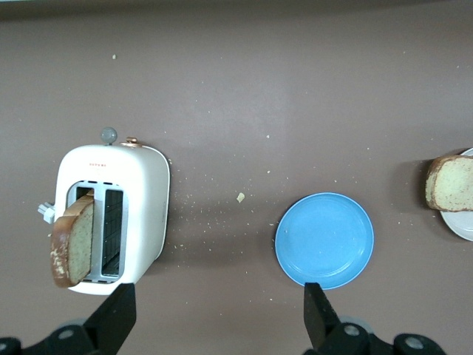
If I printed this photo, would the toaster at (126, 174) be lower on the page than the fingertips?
no
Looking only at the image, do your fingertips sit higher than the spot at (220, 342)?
yes
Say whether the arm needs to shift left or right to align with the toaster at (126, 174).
left
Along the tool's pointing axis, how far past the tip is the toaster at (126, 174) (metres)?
0.243
